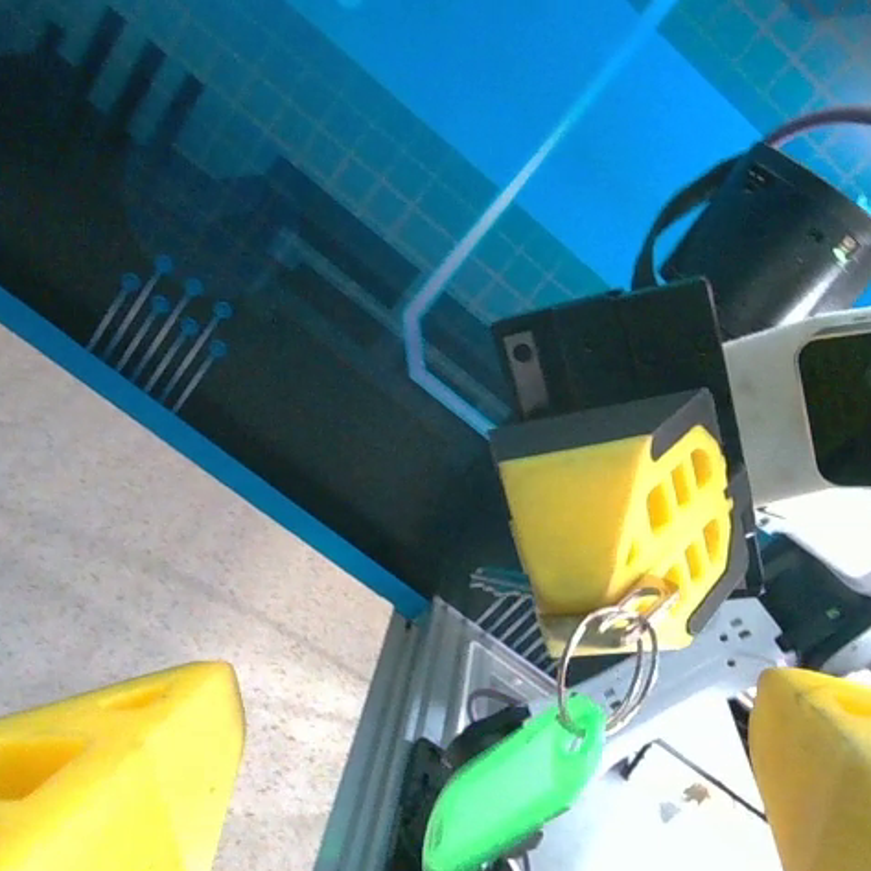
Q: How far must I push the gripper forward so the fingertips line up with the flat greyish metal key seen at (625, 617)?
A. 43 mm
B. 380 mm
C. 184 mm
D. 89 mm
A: A.
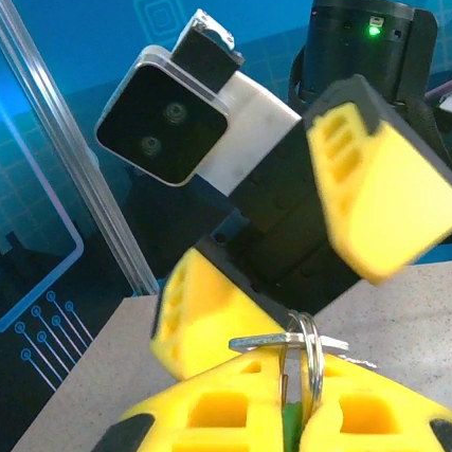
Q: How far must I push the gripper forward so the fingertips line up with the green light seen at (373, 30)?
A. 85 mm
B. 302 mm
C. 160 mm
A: C.
